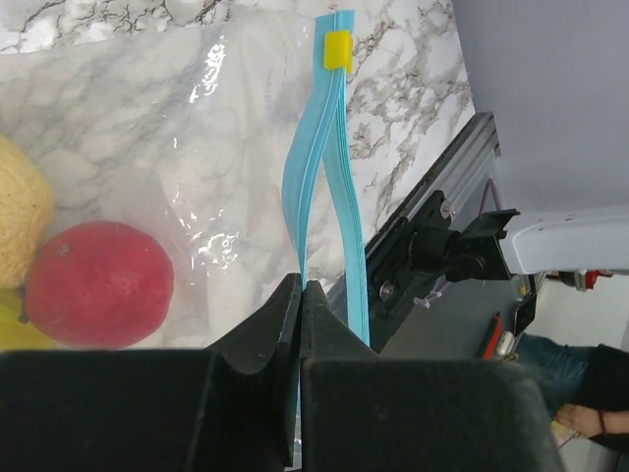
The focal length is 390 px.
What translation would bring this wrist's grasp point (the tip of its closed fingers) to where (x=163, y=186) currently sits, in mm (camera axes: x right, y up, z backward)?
(-117, 62, -159)

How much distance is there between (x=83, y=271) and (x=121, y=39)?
17.2 cm

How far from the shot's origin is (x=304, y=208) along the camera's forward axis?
137 millimetres

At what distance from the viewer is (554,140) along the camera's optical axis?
0.650 metres

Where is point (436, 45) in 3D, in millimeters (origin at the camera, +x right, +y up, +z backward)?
(173, 281, -551)

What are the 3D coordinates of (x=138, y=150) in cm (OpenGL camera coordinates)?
(-13.6, 6.8, -29.1)

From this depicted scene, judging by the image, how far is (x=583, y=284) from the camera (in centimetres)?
138.4

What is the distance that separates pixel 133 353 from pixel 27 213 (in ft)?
0.748

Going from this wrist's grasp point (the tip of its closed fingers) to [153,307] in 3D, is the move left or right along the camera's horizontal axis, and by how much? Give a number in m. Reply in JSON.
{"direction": "left", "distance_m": 0.094}

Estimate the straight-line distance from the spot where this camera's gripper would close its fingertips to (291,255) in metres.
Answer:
0.263

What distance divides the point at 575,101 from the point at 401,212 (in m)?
0.335

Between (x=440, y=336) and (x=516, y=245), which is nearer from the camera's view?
(x=516, y=245)

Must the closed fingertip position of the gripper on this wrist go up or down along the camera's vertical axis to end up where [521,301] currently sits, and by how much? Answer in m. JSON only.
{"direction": "down", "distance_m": 0.129}

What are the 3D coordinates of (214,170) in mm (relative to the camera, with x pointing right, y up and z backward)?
(-90, 61, -337)

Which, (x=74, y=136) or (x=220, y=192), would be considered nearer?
(x=74, y=136)

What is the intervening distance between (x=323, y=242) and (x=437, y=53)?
13.41 inches

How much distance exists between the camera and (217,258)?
35.1cm

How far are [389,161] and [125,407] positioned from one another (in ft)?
1.657

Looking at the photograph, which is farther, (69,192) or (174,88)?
(174,88)

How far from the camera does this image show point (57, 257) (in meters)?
0.217

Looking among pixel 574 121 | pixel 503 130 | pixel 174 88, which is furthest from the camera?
pixel 503 130

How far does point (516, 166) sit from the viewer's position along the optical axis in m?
0.725

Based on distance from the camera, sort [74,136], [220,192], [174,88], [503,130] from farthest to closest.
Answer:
[503,130] → [220,192] → [174,88] → [74,136]

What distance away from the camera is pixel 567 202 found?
28.00 inches

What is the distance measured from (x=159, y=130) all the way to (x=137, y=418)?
0.307 meters

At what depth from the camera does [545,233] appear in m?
0.409

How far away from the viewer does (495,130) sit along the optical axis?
70.5 cm
